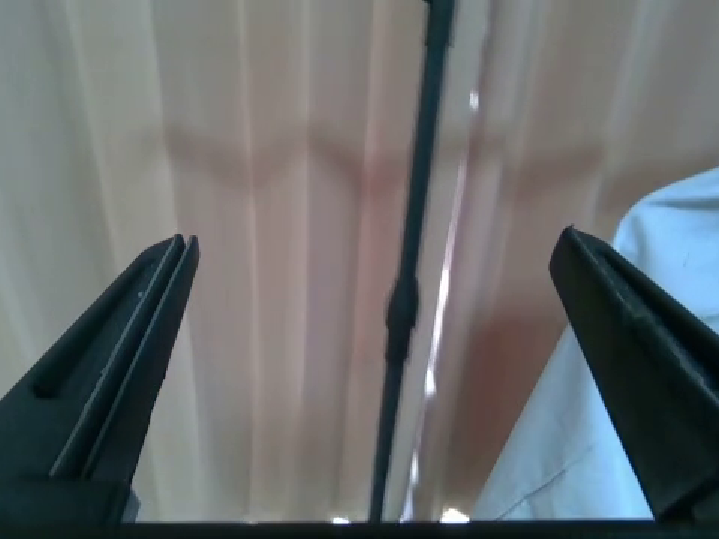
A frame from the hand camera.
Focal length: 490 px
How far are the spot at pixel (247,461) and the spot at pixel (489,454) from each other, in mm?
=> ~454 millimeters.
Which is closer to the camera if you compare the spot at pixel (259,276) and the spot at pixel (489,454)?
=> The spot at pixel (259,276).
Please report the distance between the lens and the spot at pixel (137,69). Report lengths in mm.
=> ~525 millimeters.
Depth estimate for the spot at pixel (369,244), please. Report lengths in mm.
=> ~681 millimeters.
